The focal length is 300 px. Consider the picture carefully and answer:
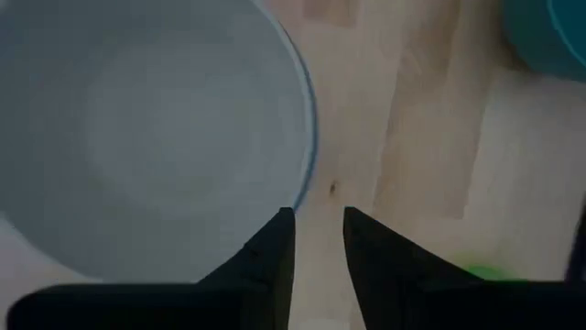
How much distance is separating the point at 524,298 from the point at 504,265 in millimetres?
311

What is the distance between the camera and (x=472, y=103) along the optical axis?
0.258m

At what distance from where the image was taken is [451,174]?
0.868ft

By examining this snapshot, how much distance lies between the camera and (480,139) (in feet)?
0.863

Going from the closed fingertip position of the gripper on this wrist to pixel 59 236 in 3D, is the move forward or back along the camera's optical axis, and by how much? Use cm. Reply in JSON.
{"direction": "forward", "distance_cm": 4.4}

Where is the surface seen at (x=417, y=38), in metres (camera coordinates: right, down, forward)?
(0.103, -0.108, 0.246)

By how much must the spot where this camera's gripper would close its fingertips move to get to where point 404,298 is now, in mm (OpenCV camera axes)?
(12, 8, -49)

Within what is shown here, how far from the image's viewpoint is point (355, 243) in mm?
90

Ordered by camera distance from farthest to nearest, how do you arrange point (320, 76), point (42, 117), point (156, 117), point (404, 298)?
point (320, 76) > point (156, 117) > point (42, 117) > point (404, 298)

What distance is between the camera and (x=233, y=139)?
0.199 meters

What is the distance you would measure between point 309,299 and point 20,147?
23.1 cm

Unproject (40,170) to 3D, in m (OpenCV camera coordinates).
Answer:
(-0.135, 0.002, 0.156)

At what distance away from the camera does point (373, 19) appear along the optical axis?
0.789 feet

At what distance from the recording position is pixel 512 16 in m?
0.221

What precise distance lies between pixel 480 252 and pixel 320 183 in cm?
16.9

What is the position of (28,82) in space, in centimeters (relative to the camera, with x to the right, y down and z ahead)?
(-13.2, -4.2, 14.6)

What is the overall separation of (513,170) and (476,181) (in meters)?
0.037

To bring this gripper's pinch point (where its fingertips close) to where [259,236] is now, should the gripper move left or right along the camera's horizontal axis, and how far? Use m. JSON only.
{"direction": "left", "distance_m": 0.020}

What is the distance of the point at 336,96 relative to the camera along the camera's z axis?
246mm

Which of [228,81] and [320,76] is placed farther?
[320,76]

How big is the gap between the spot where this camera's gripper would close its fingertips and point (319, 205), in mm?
148

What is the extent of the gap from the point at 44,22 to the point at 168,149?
88 millimetres

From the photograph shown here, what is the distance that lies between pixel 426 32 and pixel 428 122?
0.244 feet

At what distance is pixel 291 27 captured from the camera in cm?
23.5

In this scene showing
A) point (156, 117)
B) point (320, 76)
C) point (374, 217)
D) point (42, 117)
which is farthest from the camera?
point (374, 217)

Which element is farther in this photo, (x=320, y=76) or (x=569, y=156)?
(x=569, y=156)

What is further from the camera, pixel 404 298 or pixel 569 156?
pixel 569 156
